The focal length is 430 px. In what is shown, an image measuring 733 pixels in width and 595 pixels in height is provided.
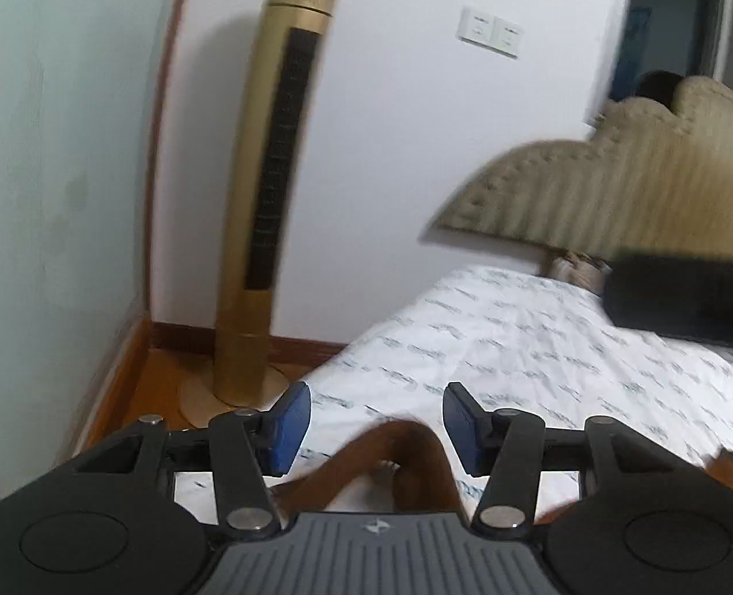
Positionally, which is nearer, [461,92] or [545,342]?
[545,342]

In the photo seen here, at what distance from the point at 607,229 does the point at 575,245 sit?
0.424ft

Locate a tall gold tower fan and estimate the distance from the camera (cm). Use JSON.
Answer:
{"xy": [279, 182], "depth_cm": 78.8}

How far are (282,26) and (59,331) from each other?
633mm

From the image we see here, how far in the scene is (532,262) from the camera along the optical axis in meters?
1.238

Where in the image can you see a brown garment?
[411, 458]

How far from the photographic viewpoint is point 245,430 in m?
0.097

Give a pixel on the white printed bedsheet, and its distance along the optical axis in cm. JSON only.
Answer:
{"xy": [555, 355], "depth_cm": 47.8}

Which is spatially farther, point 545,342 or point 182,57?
point 182,57

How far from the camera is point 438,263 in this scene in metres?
1.196

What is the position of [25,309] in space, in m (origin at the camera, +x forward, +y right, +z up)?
(0.446, -0.456, -0.020)

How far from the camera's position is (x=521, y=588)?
0.042m

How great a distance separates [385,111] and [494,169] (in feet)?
1.050

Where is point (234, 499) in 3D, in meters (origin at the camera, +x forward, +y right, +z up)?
(0.066, -0.023, -0.035)

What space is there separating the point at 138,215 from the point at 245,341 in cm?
41.0

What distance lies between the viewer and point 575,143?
1.069 metres

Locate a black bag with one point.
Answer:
[728,303]

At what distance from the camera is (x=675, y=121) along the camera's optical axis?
1042mm

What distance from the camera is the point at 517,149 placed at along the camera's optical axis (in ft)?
3.503

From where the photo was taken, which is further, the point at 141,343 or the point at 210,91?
the point at 141,343

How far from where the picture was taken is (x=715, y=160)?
44.40 inches

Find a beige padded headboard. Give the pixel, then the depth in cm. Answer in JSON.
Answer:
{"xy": [642, 182], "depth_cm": 112.4}
